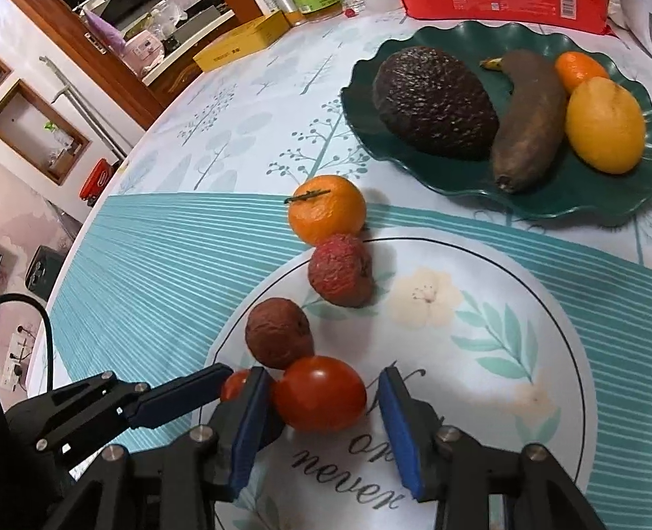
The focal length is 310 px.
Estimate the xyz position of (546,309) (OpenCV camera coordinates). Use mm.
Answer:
(97, 17, 108)

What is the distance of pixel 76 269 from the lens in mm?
339

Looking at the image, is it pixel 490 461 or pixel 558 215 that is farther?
pixel 558 215

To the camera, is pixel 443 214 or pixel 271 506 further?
pixel 443 214

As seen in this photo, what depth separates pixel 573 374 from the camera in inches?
3.56

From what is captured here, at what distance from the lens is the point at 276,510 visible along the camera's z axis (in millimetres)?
109

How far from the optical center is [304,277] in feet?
0.544

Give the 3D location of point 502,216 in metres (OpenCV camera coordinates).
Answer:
(0.090, -0.027, 0.137)

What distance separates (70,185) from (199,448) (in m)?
1.661

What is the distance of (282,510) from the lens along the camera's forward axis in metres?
0.108

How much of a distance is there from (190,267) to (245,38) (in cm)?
46.1

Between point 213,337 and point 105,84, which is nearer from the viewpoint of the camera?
point 213,337

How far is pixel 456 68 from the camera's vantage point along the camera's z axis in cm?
12.5

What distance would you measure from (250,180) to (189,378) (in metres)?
0.158

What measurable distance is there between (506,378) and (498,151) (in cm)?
10.1

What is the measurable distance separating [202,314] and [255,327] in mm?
76

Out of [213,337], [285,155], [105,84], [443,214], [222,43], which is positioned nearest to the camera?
[443,214]

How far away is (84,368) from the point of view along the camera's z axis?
224mm

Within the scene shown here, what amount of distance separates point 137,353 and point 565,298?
10.74 inches

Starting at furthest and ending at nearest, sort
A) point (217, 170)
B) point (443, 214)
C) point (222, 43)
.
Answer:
point (222, 43)
point (217, 170)
point (443, 214)

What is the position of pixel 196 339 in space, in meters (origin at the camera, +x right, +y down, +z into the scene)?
(-0.081, 0.045, 0.176)

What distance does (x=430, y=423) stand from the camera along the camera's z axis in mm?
79

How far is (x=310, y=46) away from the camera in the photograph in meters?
0.356
